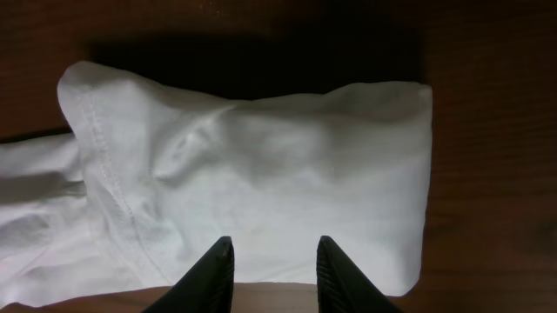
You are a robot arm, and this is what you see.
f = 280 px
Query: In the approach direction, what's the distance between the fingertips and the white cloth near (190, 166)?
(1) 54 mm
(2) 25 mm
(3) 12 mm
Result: 1
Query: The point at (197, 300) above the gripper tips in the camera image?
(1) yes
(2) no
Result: 2
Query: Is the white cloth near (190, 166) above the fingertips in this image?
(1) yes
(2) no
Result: 1
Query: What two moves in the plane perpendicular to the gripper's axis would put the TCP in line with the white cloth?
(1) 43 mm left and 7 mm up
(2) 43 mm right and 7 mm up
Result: 1
